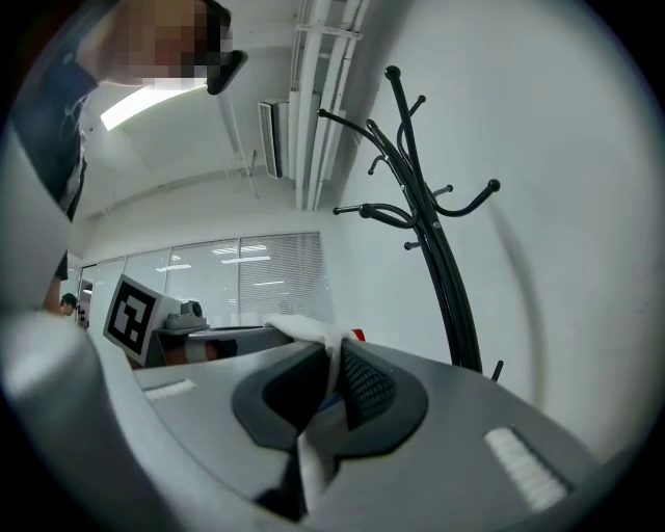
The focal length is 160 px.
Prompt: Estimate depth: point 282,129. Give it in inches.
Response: The camera is 50.6 inches from point 282,129.

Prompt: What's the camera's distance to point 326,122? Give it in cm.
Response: Roughly 111.2 centimeters.

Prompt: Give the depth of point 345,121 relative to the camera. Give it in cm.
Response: Somewhere near 31.0 centimeters.

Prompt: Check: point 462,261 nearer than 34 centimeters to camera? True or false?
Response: False

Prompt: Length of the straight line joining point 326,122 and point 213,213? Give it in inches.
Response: About 73.4 inches apart.

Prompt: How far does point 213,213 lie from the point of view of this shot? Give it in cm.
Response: I'd estimate 183.7 centimeters.

